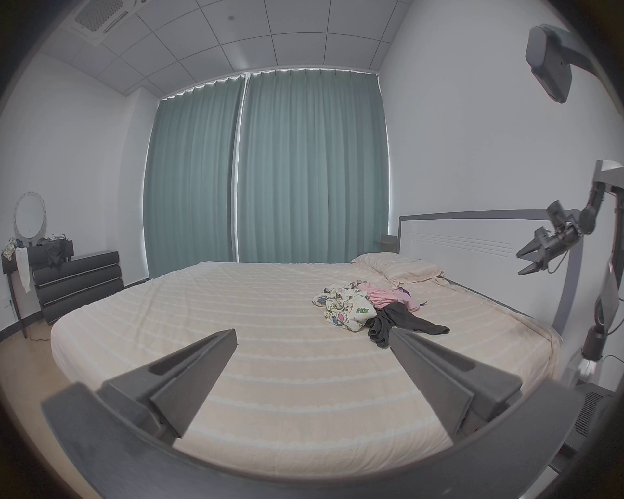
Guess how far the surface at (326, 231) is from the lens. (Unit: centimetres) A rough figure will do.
Maybe 190 cm.
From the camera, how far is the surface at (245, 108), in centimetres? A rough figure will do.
The depth is 165 cm.
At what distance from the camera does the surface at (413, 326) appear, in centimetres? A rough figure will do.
The depth is 50 cm.
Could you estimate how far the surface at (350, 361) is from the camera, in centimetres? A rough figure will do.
It's about 40 cm away.
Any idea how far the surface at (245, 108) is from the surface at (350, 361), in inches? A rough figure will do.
I get 103 in.
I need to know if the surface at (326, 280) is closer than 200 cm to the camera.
yes
